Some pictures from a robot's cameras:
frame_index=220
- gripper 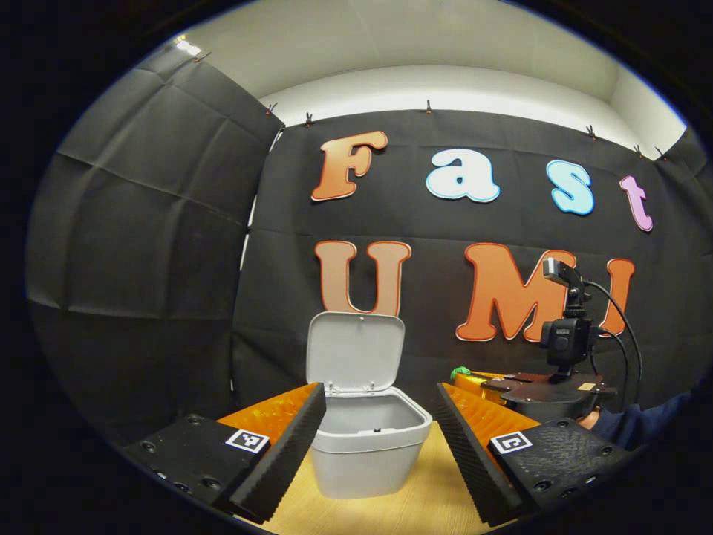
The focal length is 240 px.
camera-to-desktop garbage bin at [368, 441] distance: 296mm.
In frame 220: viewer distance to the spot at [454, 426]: 86mm.
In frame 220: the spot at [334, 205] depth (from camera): 890mm.
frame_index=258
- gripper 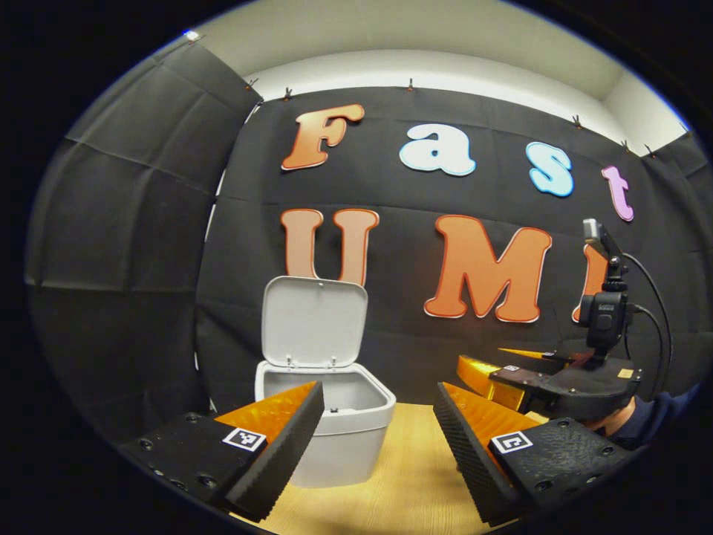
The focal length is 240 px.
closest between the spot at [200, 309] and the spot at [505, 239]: The spot at [505, 239].
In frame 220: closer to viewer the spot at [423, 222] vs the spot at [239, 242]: The spot at [423, 222].
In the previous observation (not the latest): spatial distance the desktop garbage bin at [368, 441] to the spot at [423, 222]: 703mm.
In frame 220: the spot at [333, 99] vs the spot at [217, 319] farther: The spot at [333, 99].
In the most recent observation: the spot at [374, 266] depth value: 717mm.
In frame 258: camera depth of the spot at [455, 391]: 119mm.
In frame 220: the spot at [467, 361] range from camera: 642mm.
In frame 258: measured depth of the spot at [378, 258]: 714mm.
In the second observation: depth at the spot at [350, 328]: 511mm.
